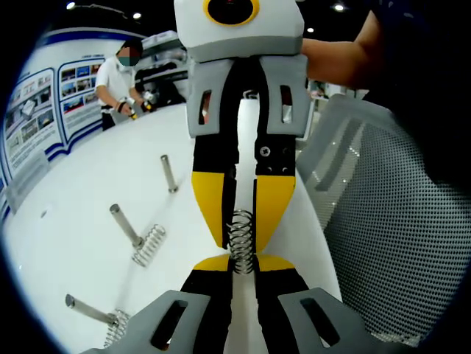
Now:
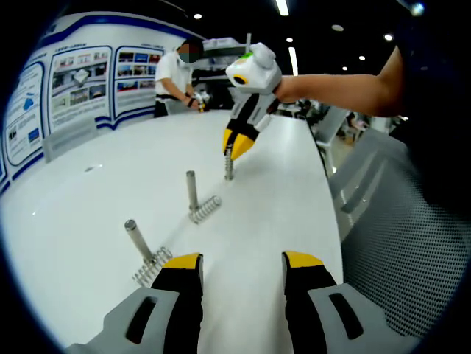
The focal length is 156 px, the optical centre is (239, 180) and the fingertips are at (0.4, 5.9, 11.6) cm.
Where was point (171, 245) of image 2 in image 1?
[125, 303]
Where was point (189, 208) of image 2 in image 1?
[133, 247]
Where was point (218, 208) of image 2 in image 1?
[164, 237]
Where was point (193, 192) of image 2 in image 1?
[130, 228]
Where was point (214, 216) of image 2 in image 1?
[162, 249]
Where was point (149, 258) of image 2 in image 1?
[110, 321]
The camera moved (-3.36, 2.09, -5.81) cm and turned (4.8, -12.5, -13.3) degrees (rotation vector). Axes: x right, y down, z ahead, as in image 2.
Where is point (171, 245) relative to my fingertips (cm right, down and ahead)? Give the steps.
In image 1: (125, 303)
Lens distortion: too large to triangulate
Depth by eye ≈ 15.8 cm
Right of the camera ≈ -7.8 cm
Down from the camera ≈ 7.6 cm
Offset = (right, down, depth) - fingertips = (-7.8, 7.6, 15.8) - (0.4, 5.9, 11.6) = (-8.2, 1.7, 4.2) cm
Would the fingertips close on that exact spot? no
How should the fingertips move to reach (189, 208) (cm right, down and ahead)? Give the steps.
In image 1: (133, 247)
Lens distortion: too large to triangulate
Depth by eye ≈ 21.4 cm
Right of the camera ≈ -7.2 cm
Down from the camera ≈ 4.0 cm
Offset = (right, down, depth) - fingertips = (-7.2, 4.0, 21.4) - (0.4, 5.9, 11.6) = (-7.6, -1.9, 9.8) cm
Would the fingertips close on that exact spot? no
